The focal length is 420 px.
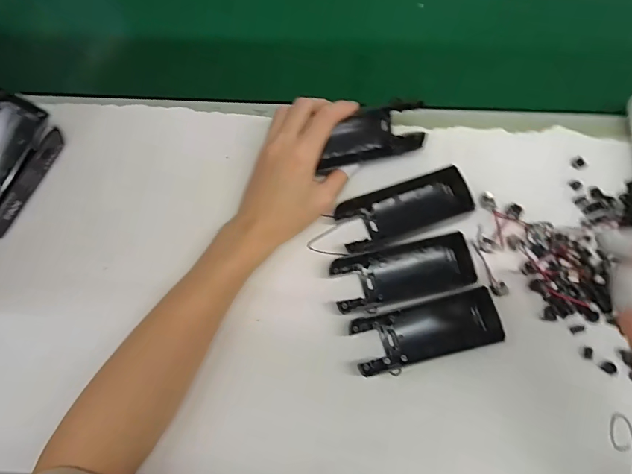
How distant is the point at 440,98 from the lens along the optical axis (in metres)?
0.489

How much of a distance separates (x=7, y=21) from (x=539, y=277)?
1021 mm

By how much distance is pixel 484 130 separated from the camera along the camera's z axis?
0.380m

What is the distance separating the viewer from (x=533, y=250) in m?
0.355

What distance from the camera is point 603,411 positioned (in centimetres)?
31.2

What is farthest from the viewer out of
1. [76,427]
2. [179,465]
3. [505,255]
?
[505,255]

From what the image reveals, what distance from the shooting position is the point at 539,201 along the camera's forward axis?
361 mm

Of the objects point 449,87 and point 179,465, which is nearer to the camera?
point 179,465

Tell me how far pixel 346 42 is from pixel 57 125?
317 millimetres

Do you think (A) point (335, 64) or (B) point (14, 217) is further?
(A) point (335, 64)

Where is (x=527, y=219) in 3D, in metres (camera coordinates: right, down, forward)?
(0.178, -0.015, 0.354)

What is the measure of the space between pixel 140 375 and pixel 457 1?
48.2 centimetres

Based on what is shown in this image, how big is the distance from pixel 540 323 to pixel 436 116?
0.200 m

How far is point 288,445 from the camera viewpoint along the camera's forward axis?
314mm

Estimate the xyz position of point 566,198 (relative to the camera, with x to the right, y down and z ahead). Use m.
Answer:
(0.216, -0.033, 0.362)

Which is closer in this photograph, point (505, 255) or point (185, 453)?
point (185, 453)

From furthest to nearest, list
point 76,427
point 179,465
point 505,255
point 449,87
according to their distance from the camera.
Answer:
point 449,87 > point 505,255 > point 179,465 > point 76,427

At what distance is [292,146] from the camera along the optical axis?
0.315 meters

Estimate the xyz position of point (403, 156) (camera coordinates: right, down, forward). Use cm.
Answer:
(7.7, -7.1, 37.0)

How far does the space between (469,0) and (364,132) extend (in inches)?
8.84

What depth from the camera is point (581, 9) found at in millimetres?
419

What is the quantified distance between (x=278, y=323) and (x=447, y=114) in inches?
9.71

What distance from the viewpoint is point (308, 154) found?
31.7 cm
